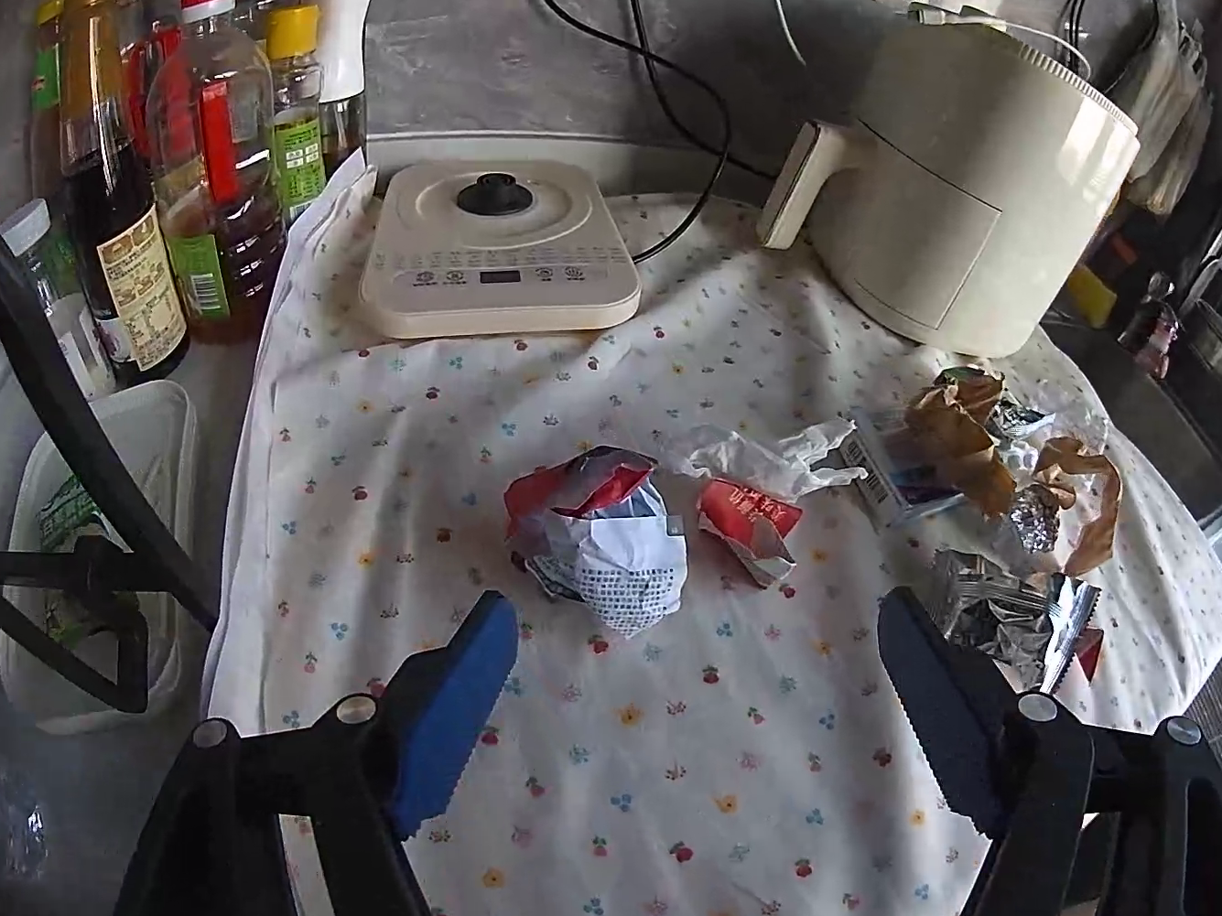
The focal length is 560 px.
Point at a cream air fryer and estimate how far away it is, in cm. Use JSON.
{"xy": [967, 200], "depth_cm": 32.7}
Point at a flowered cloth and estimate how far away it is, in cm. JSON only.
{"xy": [656, 779], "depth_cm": 17.9}
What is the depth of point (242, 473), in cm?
17.2
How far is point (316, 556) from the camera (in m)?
0.193
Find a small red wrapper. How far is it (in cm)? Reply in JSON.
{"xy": [751, 516], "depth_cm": 24.6}
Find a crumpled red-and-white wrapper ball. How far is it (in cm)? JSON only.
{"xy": [597, 544], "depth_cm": 18.5}
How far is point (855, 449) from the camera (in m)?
0.293
